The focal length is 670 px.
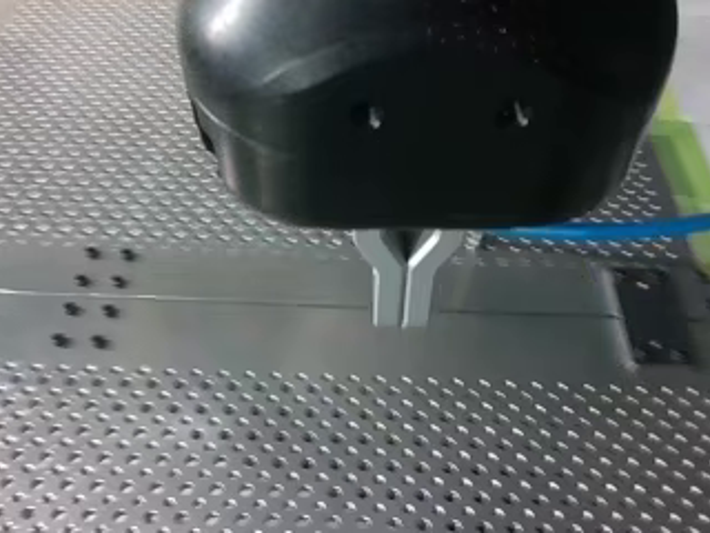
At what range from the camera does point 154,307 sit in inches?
21.56

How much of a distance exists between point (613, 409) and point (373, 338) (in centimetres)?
18.8

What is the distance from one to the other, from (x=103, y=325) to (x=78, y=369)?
0.04 metres

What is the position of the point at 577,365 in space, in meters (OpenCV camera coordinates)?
(0.175, 0.078, 0.530)

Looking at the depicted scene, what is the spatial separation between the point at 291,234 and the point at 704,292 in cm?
36.1

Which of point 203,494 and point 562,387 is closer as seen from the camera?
point 203,494

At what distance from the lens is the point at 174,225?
60.7 centimetres

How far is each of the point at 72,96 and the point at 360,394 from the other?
0.46 meters

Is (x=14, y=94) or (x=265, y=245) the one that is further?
(x=14, y=94)

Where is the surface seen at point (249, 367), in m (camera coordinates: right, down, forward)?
(-0.081, 0.078, 0.515)

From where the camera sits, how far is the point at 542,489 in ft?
1.52

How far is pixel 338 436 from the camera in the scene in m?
0.48

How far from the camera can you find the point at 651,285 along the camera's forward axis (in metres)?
0.58

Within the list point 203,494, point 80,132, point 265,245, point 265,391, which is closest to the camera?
point 203,494

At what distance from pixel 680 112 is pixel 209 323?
0.56 m

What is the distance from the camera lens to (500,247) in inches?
23.87

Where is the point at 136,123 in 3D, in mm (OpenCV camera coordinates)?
(-224, -147, 697)

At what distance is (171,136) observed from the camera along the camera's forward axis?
0.69 meters

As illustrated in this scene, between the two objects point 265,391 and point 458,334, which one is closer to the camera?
point 265,391

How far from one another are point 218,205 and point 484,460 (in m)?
0.33

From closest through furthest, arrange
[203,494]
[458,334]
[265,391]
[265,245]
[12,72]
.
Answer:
[203,494] → [265,391] → [458,334] → [265,245] → [12,72]

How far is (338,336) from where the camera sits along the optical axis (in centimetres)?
53.8

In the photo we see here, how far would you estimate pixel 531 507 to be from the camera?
455mm
